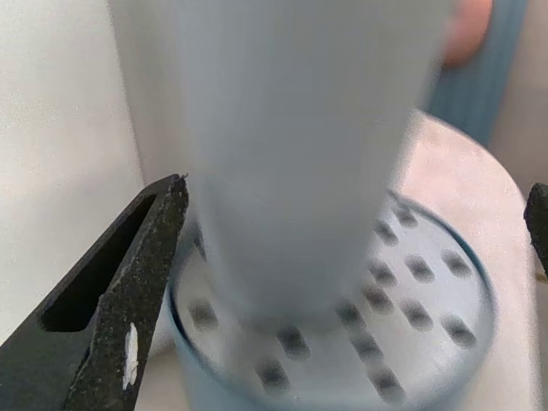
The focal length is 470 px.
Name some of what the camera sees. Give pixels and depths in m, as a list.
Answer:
- cup (299, 125): 0.116 m

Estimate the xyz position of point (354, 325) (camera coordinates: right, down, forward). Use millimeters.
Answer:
(31, 45, 175)

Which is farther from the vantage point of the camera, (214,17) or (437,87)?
(437,87)

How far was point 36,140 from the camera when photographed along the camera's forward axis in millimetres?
138

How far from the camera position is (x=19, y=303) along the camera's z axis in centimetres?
16.5

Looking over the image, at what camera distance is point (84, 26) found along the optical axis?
13.0 centimetres

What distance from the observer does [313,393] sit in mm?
150

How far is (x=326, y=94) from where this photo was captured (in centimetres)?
11.0

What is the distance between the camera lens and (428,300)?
18.2cm

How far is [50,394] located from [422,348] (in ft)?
0.42

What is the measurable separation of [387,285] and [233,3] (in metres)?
0.13

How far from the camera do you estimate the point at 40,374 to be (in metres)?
0.07

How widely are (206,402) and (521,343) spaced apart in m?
0.15

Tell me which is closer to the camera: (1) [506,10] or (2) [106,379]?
(2) [106,379]

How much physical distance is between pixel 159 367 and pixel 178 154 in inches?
4.08

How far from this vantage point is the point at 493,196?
1.068ft

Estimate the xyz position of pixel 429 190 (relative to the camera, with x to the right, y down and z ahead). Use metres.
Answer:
(0.114, -0.011, 0.336)

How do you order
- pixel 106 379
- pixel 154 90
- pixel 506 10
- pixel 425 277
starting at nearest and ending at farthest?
pixel 106 379 → pixel 154 90 → pixel 425 277 → pixel 506 10
